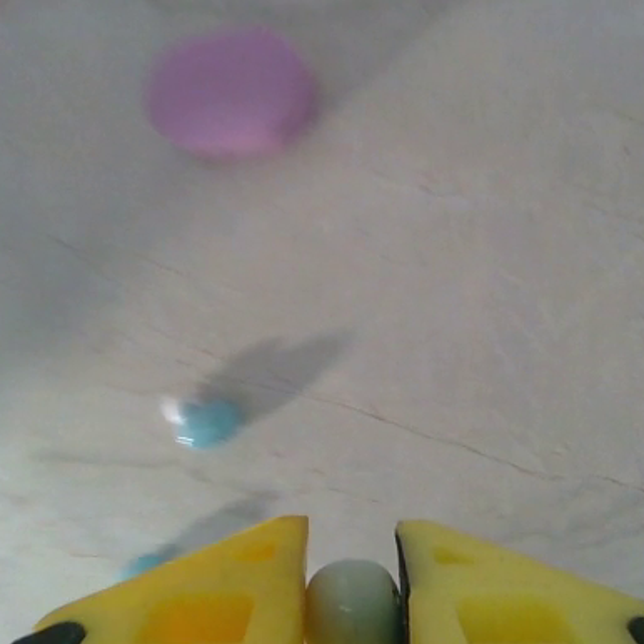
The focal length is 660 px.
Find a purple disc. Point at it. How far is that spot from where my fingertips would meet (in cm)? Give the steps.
Where the fingertips would meet: at (354, 553), depth ≈ 9.3 cm
Purple disc: at (231, 94), depth ≈ 22.3 cm
Forward = object depth - fingertip depth = 22.3 - 9.3 = 13.0 cm
Right of the fingertips ≈ -4.0 cm
Down from the fingertips ≈ -10.7 cm
Straight-line distance = √(forward² + right² + down²) = √(13.0² + (-4.0)² + (-10.7)²) = 17.3 cm
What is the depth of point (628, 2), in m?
0.218
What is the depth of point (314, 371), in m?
0.232
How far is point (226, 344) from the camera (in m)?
0.242
